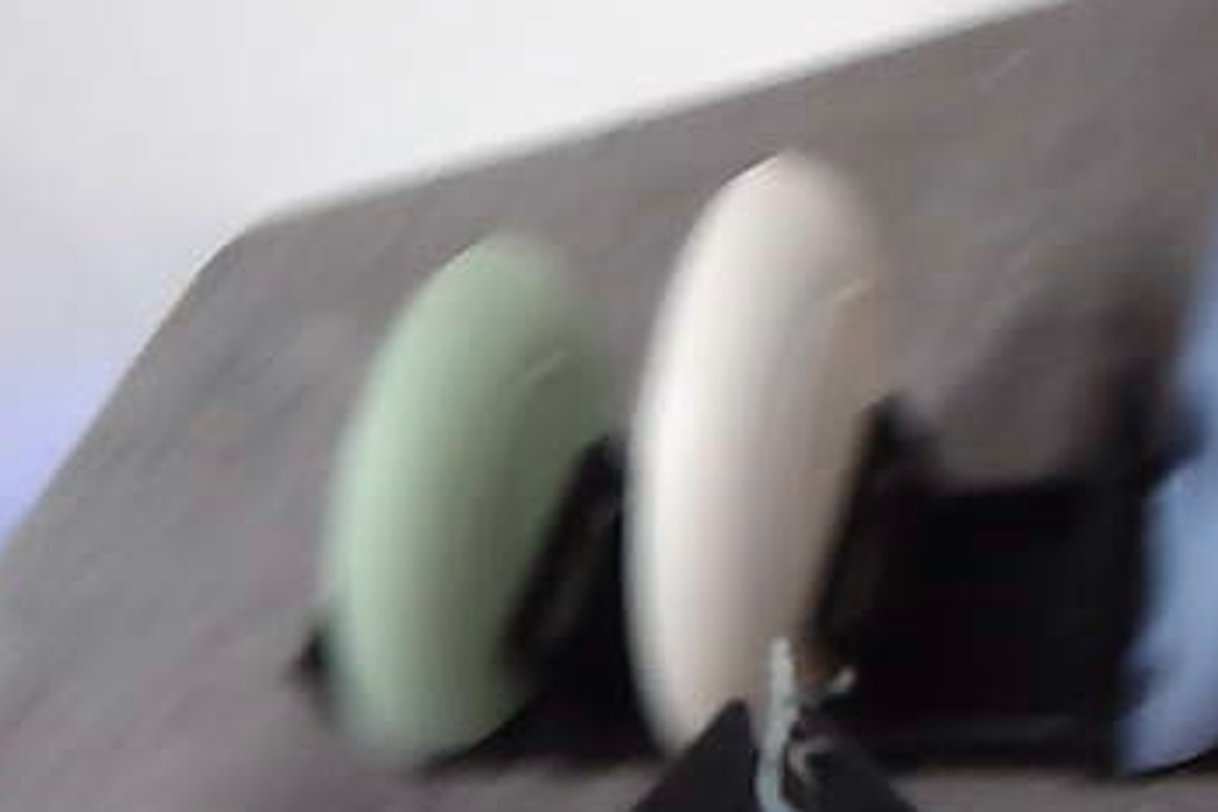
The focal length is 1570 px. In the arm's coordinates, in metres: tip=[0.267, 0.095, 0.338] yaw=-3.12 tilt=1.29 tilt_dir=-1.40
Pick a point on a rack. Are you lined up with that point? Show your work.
Rack: at (1030, 621)
Going straight down, the gripper lands: below the picture
Gap right in the picture ≈ -0.048 m
Gap up in the picture ≈ 0.298 m
Picture right, in the arm's axes = (cos(yaw), sin(yaw)) = (cos(-3.12), sin(-3.12)) = (-1.000, -0.022)
Picture up, in the arm's axes = (-sin(yaw), cos(yaw)) = (0.022, -1.000)
Move = gap right × picture right + gap up × picture up = -0.048 × (-1.000, -0.022) + 0.298 × (0.022, -1.000) = (0.055, -0.297) m
Goal = tip + move = (0.267, 0.095) + (0.055, -0.297) = (0.322, -0.202) m
Distance to move = √(0.055² + (-0.297)²) = 0.302 m
Lined up (within 0.02 m)? 0.302 ≥ 0.02, so no
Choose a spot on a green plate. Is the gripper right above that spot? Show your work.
Green plate: at (460, 491)
Going straight down, the gripper lands: below the picture
Gap right in the picture ≈ -0.204 m
Gap up in the picture ≈ 0.313 m
Picture right, in the arm's axes = (cos(yaw), sin(yaw)) = (cos(-3.12), sin(-3.12)) = (-1.000, -0.022)
Picture up, in the arm's axes = (-sin(yaw), cos(yaw)) = (0.022, -1.000)
Move = gap right × picture right + gap up × picture up = -0.204 × (-1.000, -0.022) + 0.313 × (0.022, -1.000) = (0.211, -0.309) m
Goal = tip + move = (0.267, 0.095) + (0.211, -0.309) = (0.478, -0.214) m
Distance to move = √(0.211² + (-0.309)²) = 0.374 m
Lined up (within 0.02 m)? 0.374 ≥ 0.02, so no
